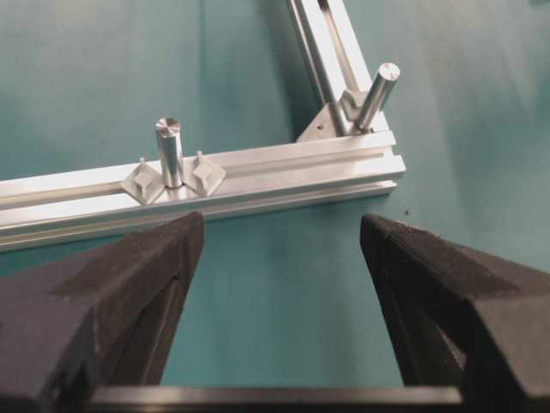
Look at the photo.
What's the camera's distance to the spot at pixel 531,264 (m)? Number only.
0.345
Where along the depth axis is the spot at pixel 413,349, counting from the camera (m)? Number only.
0.122
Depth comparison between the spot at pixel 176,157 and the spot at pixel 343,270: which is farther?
spot at pixel 343,270
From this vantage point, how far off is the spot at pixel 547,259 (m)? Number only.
0.348
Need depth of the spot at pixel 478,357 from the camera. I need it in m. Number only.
0.087
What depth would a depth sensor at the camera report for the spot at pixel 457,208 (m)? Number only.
0.358
